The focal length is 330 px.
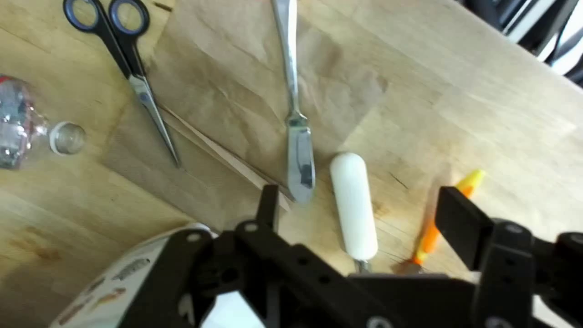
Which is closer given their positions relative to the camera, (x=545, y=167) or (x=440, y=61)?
(x=440, y=61)

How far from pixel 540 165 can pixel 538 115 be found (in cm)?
4.6

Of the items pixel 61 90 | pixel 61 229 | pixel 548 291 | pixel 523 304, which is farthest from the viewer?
pixel 61 229

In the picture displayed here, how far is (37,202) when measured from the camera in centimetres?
34.8

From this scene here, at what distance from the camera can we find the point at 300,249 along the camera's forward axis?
98mm

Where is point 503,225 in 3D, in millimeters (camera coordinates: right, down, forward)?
(76, 22, 120)

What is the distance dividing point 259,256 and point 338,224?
23.8cm

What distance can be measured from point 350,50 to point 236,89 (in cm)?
9.5

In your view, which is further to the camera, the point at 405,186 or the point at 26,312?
the point at 26,312

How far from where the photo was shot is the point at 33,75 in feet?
0.929

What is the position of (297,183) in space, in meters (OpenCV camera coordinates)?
(0.004, 0.017, 0.304)

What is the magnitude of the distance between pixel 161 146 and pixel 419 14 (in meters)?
0.238

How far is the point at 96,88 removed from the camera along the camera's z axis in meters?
0.285

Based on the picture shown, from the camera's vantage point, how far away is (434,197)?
0.310m

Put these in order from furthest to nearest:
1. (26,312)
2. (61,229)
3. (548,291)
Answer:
(26,312) > (61,229) > (548,291)

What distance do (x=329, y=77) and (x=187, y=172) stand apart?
6.19 inches

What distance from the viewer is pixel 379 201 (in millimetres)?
315

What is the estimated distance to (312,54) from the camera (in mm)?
255

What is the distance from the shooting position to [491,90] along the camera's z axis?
0.844ft

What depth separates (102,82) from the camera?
0.282 m

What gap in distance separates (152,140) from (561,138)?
1.130 feet

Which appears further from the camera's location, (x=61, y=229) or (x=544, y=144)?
(x=61, y=229)

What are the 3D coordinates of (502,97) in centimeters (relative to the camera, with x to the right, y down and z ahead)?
(16.2, -5.2, 25.9)
